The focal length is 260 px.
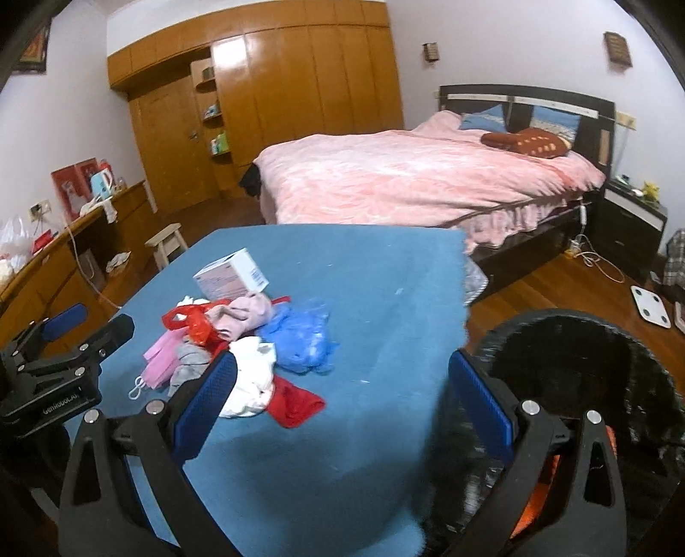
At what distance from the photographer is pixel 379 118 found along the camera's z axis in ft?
9.742

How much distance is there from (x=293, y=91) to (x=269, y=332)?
3.166m

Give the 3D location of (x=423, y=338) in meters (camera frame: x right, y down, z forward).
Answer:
(0.085, 0.061, 0.264)

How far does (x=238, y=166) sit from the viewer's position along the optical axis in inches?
105.79

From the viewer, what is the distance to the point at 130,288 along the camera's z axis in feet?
4.009

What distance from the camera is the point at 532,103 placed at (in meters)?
1.284

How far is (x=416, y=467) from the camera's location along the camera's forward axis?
15.7 centimetres

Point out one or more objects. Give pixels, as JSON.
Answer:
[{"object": "black-lined bin", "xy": [600, 343]}]

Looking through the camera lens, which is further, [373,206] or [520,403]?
[373,206]

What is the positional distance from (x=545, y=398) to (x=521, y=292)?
908 millimetres

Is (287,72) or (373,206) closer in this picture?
(373,206)

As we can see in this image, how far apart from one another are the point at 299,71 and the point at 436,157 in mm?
2553

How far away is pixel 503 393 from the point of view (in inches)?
2.78

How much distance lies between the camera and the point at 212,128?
2.503 m

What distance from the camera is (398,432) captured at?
0.607ft

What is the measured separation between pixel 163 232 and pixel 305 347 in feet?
6.292

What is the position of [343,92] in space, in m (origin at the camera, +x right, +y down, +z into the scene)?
(-0.005, -2.315, 2.631)

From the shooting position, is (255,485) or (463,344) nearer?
(255,485)
